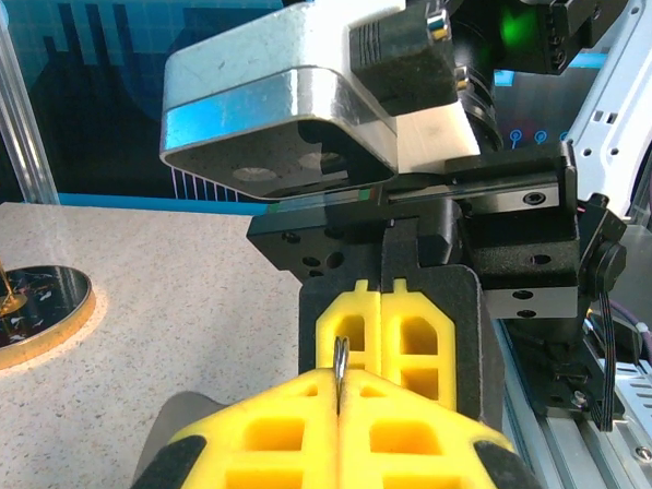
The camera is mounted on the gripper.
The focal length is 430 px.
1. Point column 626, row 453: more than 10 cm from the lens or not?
yes
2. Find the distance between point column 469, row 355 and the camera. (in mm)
About 102 mm from the camera.
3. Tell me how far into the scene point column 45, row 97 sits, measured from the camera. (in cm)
Somewhere near 70.4 cm.
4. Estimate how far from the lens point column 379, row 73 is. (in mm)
Estimated at 75 mm.
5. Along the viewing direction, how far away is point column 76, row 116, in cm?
Roughly 71.2 cm from the viewpoint.
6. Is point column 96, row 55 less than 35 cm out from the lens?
no
